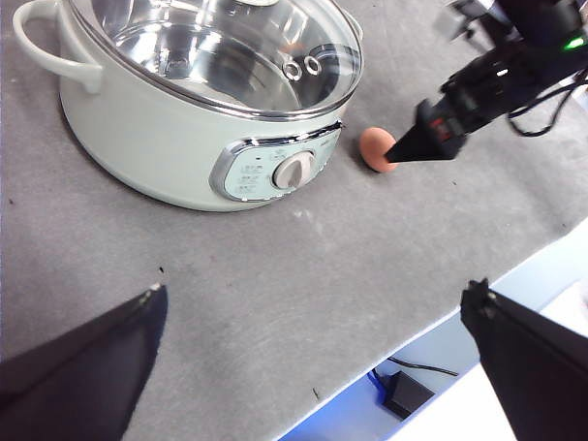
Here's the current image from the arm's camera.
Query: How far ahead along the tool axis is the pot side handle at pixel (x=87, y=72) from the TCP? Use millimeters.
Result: 187 mm
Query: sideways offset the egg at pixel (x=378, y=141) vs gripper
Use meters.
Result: Right by 0.072 m
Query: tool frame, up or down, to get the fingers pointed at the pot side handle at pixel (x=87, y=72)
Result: Up
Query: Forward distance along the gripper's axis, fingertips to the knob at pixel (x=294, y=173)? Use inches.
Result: 9.0 in
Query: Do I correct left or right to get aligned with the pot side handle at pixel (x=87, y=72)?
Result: Left
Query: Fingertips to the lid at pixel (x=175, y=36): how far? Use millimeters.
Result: 372 mm
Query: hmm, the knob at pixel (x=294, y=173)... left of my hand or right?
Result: Left
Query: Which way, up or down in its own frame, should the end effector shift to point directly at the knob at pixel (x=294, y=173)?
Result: Down
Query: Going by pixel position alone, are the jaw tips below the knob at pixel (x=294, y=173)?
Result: Yes
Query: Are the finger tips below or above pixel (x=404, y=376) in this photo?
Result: Above
